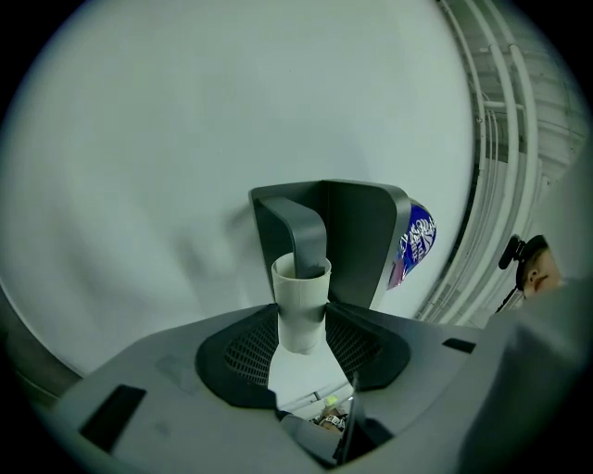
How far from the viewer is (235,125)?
99 mm

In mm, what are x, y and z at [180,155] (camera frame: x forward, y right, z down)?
(90, -103, -70)

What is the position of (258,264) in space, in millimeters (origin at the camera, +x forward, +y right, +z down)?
(164, -48, 34)

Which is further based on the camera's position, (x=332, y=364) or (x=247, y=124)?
(x=332, y=364)

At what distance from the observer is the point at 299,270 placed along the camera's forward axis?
87 mm

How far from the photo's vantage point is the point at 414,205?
0.131m

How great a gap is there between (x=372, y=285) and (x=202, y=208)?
0.165 m

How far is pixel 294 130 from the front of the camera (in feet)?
0.393

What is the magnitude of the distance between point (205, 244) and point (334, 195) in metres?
0.140

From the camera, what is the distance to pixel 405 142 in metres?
0.181

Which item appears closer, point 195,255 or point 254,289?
point 195,255

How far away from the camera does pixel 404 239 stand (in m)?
0.114

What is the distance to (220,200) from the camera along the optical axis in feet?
0.392

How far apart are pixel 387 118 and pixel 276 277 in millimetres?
260

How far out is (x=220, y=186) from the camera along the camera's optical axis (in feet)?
0.378

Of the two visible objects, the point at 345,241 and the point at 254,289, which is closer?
the point at 345,241

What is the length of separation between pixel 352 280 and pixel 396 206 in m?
0.079

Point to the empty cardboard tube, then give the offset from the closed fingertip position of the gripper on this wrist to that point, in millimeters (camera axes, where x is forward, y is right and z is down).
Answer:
(300,302), offset (-26, -7, -12)
